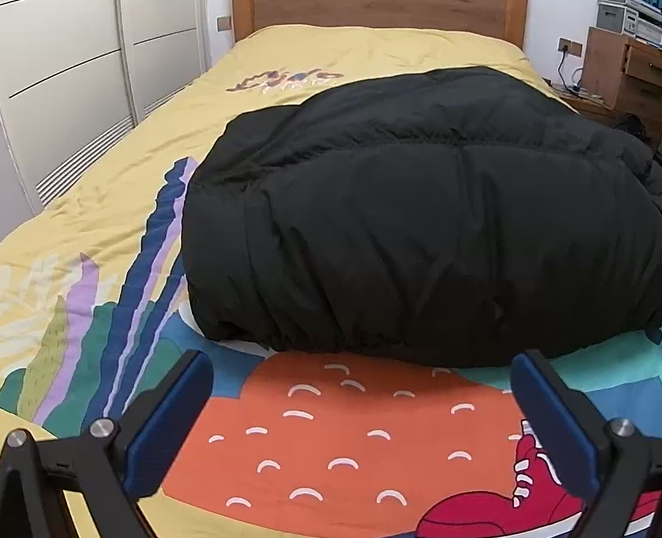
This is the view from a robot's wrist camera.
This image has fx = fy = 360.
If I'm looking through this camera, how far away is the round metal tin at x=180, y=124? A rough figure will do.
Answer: I don't see the round metal tin anywhere in the frame.
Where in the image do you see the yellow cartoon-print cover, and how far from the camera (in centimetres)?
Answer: x=338, y=443, 26 cm
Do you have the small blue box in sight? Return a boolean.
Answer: false
